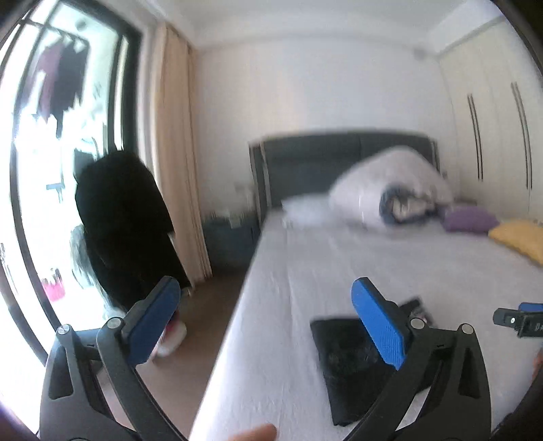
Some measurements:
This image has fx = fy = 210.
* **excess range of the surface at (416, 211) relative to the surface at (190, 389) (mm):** 261
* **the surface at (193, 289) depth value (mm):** 1802
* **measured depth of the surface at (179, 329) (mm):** 1168
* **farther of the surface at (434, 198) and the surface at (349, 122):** surface at (349, 122)
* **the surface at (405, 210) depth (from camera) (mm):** 991
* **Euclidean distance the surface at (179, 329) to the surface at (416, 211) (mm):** 1662
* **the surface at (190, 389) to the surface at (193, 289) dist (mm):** 1104
